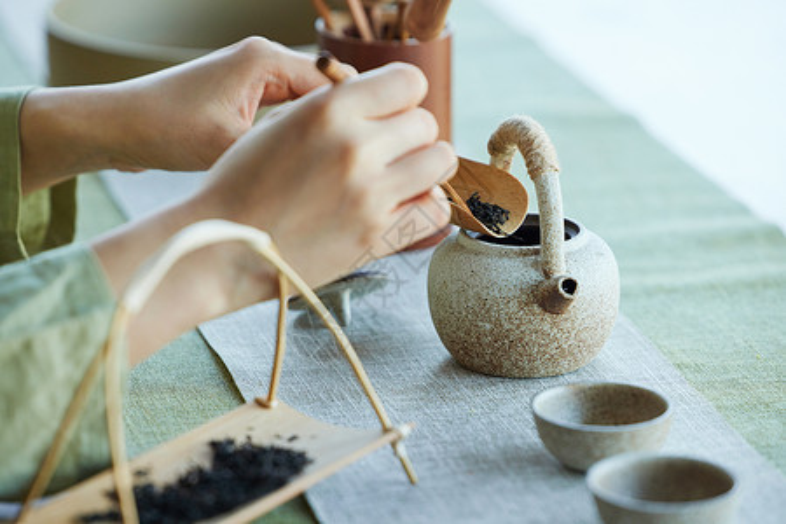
the wooden tea scoop at (465,180) - width (millimeters): 38
the ceramic teapot - width (millimeters): 107
longest extent of the white ceramic bowl at (599,421) (millimeters): 68
the wooden tea scoop at (465,180) distance from the ceramic teapot at (524,280) (millimeters): 89
length (the woven rattan teapot handle at (540,177)) (millimeters): 89
camera depth of the white ceramic bowl at (599,421) (millimeters): 869
